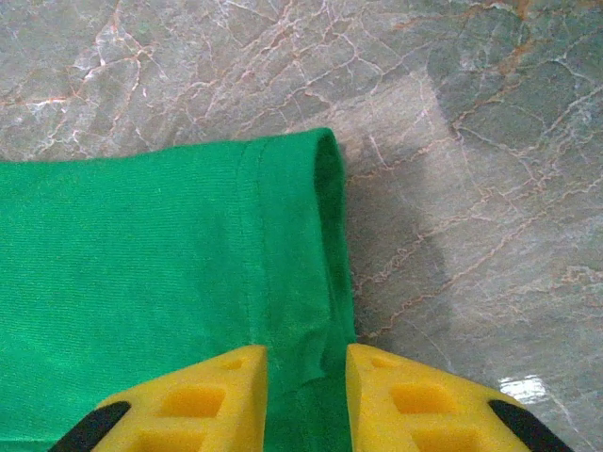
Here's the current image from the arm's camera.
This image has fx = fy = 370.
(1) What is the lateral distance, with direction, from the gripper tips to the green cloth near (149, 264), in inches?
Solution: left 1.8
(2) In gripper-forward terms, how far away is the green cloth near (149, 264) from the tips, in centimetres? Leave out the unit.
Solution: 2.3
